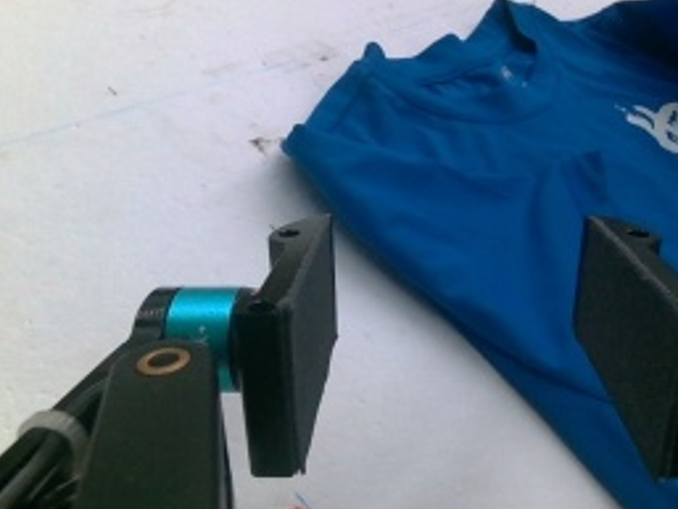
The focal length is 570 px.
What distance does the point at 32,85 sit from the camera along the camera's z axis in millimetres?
216

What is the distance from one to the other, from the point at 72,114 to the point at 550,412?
0.606 ft

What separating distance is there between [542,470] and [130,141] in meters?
0.168

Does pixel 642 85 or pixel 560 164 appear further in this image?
pixel 642 85

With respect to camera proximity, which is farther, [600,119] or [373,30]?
[373,30]

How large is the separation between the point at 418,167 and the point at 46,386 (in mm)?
133

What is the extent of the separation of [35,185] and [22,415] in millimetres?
78

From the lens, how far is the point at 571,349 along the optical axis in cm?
16.7

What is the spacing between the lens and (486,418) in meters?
0.151

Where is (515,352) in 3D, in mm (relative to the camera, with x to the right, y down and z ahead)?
(51, 28, 161)

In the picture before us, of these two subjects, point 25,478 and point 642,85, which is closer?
point 25,478

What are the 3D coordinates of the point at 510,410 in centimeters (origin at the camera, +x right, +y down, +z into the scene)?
(4.8, 4.3, 15.4)

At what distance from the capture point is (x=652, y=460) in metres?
0.078

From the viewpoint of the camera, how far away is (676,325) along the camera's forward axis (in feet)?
0.239

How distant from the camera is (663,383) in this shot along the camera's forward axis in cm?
7.6

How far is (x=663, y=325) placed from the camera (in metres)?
0.076

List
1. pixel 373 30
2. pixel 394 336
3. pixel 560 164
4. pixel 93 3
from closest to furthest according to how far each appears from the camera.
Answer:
pixel 394 336 → pixel 560 164 → pixel 93 3 → pixel 373 30

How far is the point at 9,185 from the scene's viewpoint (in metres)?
0.179

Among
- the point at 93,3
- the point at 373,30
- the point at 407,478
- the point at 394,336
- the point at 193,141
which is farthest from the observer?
the point at 373,30

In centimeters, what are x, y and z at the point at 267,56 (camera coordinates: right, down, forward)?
(-3.1, -9.0, 26.5)

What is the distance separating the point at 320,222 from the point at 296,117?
0.138 meters

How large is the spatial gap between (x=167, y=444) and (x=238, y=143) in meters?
0.168

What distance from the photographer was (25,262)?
0.526ft
